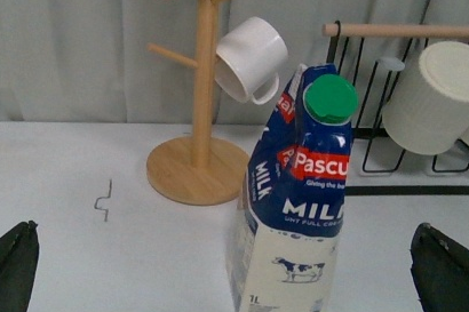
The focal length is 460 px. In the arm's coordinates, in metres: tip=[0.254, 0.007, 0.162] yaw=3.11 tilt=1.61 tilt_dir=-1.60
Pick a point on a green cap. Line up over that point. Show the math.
Green cap: at (331, 97)
Spot straight below the gripper: below the image
Error right in the image ≈ 0.088 m
Error up in the image ≈ 0.176 m
Image right, in the arm's axes = (cos(yaw), sin(yaw)) = (cos(3.11), sin(3.11)) = (-1.000, 0.032)
Image up, in the arm's axes = (-sin(yaw), cos(yaw)) = (-0.032, -1.000)
Move = error right × image right + error up × image up = 0.088 × (-1.000, 0.032) + 0.176 × (-0.032, -1.000) = (-0.094, -0.173) m
New position = tip + move = (0.254, 0.007) + (-0.094, -0.173) = (0.160, -0.166) m
Distance to move = √((-0.094)² + (-0.173)²) = 0.197 m
Already lined up (within 0.02 m)? 0.197 ≥ 0.02, so no
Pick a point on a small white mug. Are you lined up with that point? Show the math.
Small white mug: at (443, 92)
Spot straight below the gripper: below the image
Error right in the image ≈ 0.242 m
Error up in the image ≈ 0.308 m
Image right, in the arm's axes = (cos(yaw), sin(yaw)) = (cos(3.11), sin(3.11)) = (-1.000, 0.032)
Image up, in the arm's axes = (-sin(yaw), cos(yaw)) = (-0.032, -1.000)
Move = error right × image right + error up × image up = 0.242 × (-1.000, 0.032) + 0.308 × (-0.032, -1.000) = (-0.252, -0.300) m
New position = tip + move = (0.254, 0.007) + (-0.252, -0.300) = (0.002, -0.293) m
Distance to move = √((-0.252)² + (-0.300)²) = 0.392 m
Lined up (within 0.02 m)? 0.392 ≥ 0.02, so no
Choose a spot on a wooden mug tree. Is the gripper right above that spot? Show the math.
Wooden mug tree: at (196, 169)
Spot straight below the gripper: below the image
Error right in the image ≈ 0.024 m
Error up in the image ≈ 0.372 m
Image right, in the arm's axes = (cos(yaw), sin(yaw)) = (cos(3.11), sin(3.11)) = (-1.000, 0.032)
Image up, in the arm's axes = (-sin(yaw), cos(yaw)) = (-0.032, -1.000)
Move = error right × image right + error up × image up = 0.024 × (-1.000, 0.032) + 0.372 × (-0.032, -1.000) = (-0.036, -0.371) m
New position = tip + move = (0.254, 0.007) + (-0.036, -0.371) = (0.218, -0.364) m
Distance to move = √((-0.036)² + (-0.371)²) = 0.373 m
Lined up (within 0.02 m)? 0.373 ≥ 0.02, so no
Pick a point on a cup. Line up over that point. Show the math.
Cup: at (252, 52)
Spot straight below the gripper: below the image
Error right in the image ≈ 0.073 m
Error up in the image ≈ 0.374 m
Image right, in the arm's axes = (cos(yaw), sin(yaw)) = (cos(3.11), sin(3.11)) = (-1.000, 0.032)
Image up, in the arm's axes = (-sin(yaw), cos(yaw)) = (-0.032, -1.000)
Move = error right × image right + error up × image up = 0.073 × (-1.000, 0.032) + 0.374 × (-0.032, -1.000) = (-0.085, -0.372) m
New position = tip + move = (0.254, 0.007) + (-0.085, -0.372) = (0.169, -0.365) m
Distance to move = √((-0.085)² + (-0.372)²) = 0.382 m
Already lined up (within 0.02 m)? 0.382 ≥ 0.02, so no
